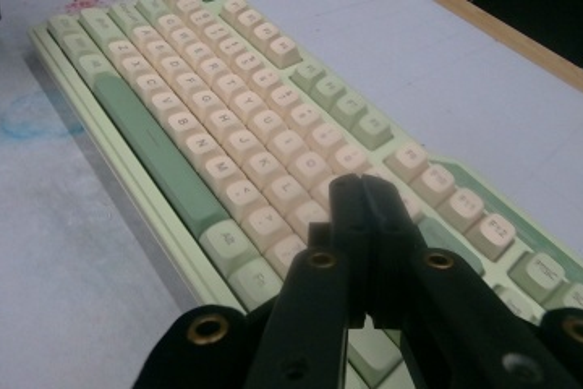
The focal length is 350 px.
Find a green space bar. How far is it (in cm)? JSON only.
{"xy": [198, 206], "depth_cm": 16.0}
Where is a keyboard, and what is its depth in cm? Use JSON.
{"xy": [229, 125], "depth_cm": 19.0}
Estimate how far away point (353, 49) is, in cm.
31.4
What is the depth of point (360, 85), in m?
0.28
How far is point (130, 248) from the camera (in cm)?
17.2
